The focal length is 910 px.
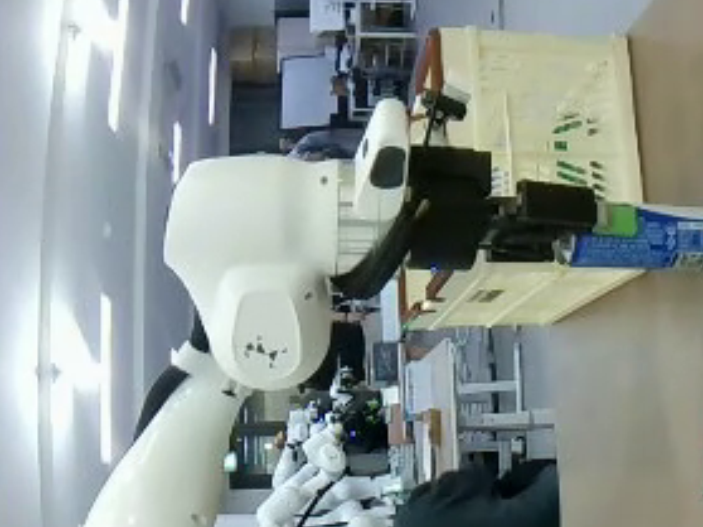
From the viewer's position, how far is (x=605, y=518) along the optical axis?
0.987 metres

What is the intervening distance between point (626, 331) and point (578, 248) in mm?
296

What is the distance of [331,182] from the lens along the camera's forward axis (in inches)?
25.62

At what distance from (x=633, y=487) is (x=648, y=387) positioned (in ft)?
0.397

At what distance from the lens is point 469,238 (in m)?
0.655

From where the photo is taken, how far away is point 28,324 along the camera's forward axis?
3.756 meters

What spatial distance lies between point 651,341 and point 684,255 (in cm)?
19.1

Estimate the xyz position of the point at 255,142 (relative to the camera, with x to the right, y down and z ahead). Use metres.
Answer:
(-0.581, -0.726, 5.414)

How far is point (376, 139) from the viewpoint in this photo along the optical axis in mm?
637

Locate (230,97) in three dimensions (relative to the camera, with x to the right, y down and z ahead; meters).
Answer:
(-0.747, -1.013, 5.462)

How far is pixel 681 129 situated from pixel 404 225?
0.306 meters

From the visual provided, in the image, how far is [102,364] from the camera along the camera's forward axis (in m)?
4.566

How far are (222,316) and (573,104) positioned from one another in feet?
1.418

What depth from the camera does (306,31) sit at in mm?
5568

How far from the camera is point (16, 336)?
363.0 centimetres

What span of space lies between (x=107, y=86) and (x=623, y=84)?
4.233 meters

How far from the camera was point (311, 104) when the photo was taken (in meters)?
5.454

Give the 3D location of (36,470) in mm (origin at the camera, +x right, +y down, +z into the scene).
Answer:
(-1368, 840, 3677)
